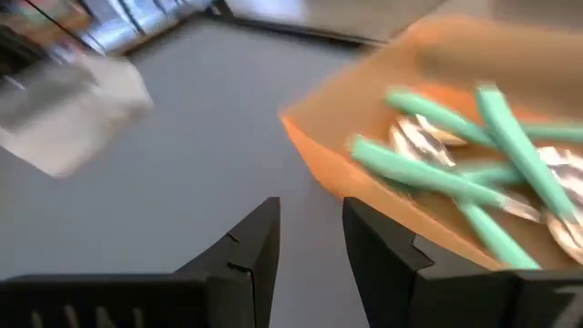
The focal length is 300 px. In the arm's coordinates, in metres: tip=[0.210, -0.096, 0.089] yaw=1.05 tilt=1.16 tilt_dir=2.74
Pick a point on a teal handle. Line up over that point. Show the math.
Teal handle: at (515, 144)
Where the gripper would land: (353, 310)
Gap right in the image ≈ 0.125 m
Gap up in the image ≈ 0.086 m
Image right, in the arm's axes = (cos(yaw), sin(yaw)) = (cos(1.05), sin(1.05)) = (0.498, 0.867)
Image up, in the arm's axes = (-sin(yaw), cos(yaw)) = (-0.867, 0.498)
Move = gap right × image right + gap up × image up = 0.125 × (0.498, 0.867) + 0.086 × (-0.867, 0.498) = (-0.012, 0.151) m
Target = tip + move = (0.210, -0.096) + (-0.012, 0.151) = (0.198, 0.055) m
Distance to move = √((-0.012)² + 0.151²) = 0.151 m
Already lined up (within 0.02 m)? 0.151 ≥ 0.02, so no
